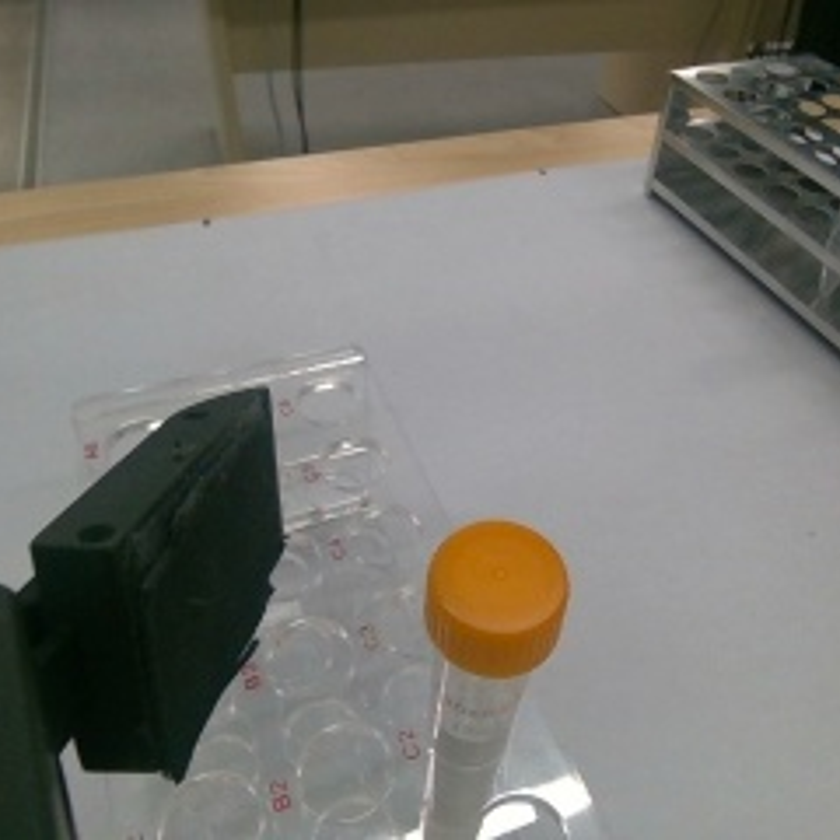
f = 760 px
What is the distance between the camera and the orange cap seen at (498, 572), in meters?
0.11 meters, roughly.
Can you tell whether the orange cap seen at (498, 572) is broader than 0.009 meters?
yes
